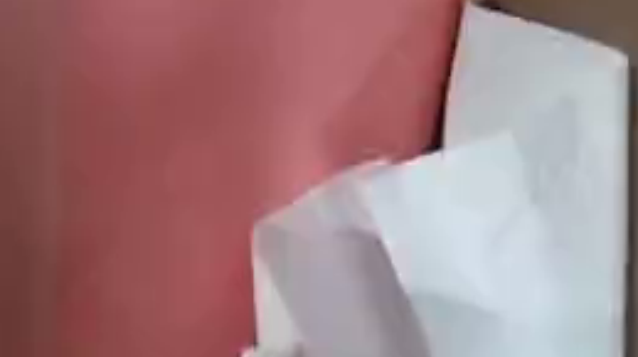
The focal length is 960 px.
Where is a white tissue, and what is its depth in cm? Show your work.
Pixel: (439, 294)
Edge pixels: (256, 312), (623, 318)
Size in the image = √((623 - 256)² + (318 - 312)²) = 367 px
Physical size ≈ 6.4 cm
Distance from the camera = focal length × physical size / size in the image = 960 × 6.4 / 367 = 16.7 cm
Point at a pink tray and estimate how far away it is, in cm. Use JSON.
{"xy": [40, 6], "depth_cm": 11.9}
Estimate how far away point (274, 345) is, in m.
0.162
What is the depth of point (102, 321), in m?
0.149
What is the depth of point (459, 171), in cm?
17.9
